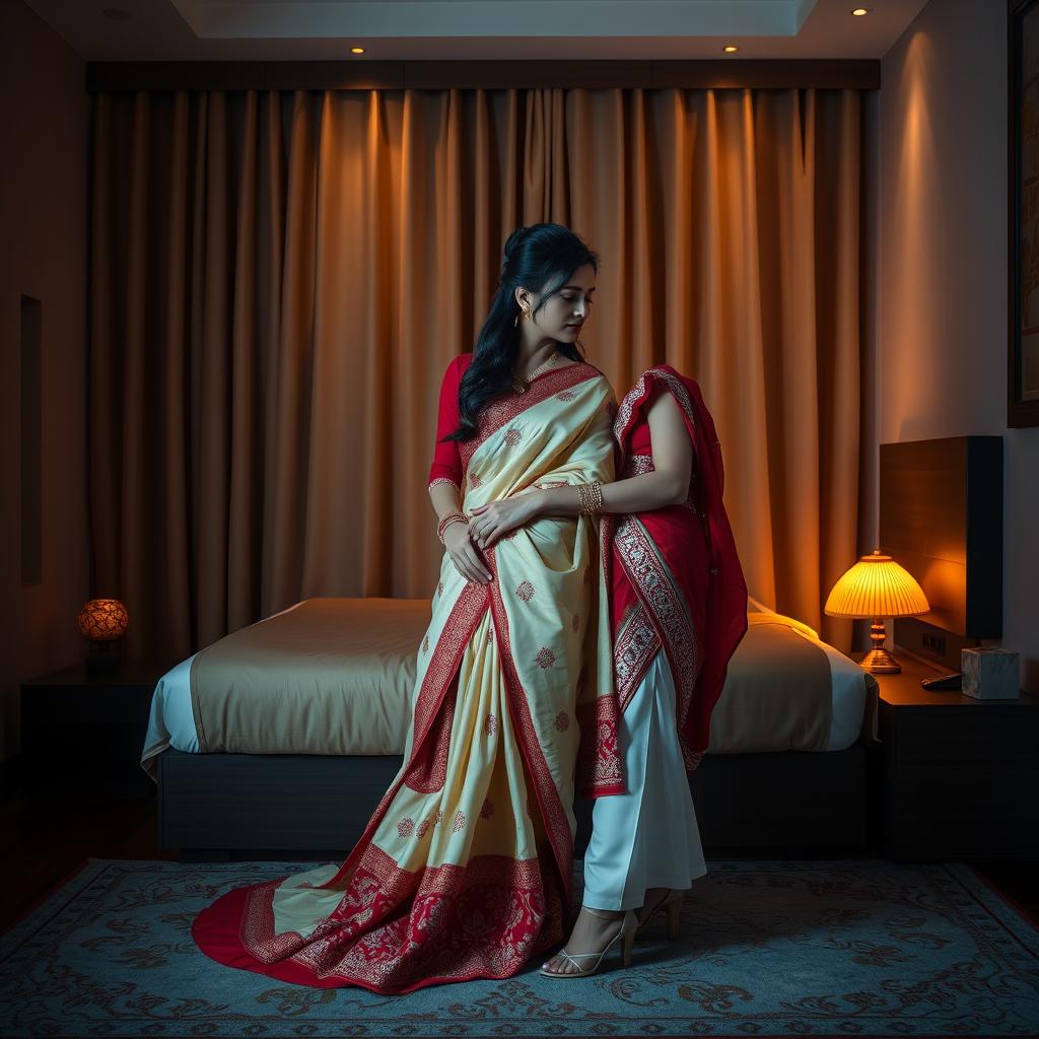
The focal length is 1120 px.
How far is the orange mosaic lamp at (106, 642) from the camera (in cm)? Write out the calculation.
Opposite edges: (103, 598), (103, 676)
True size parallel to the image plane ≈ 26.0 cm
Size in pixels = 676 − 598 = 78 px
Depth = focal length × true size / size in pixels = 1120 × 26.0 / 78 = 373.3 cm
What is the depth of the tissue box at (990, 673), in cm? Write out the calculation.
Opposite edges: (960, 673), (1021, 673)
True size parallel to the image plane ≈ 15.4 cm
Size in pixels = 1021 − 960 = 61 px
Depth = focal length × true size / size in pixels = 1120 × 15.4 / 61 = 282.8 cm
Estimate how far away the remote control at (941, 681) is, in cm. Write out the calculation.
Opposite edges: (920, 683), (962, 681)
True size parallel to the image plane ≈ 11.1 cm
Size in pixels = √((962 − 920)² + (683 − 681)²) = 42 px
Depth = focal length × true size / size in pixels = 1120 × 11.1 / 42 = 296.0 cm
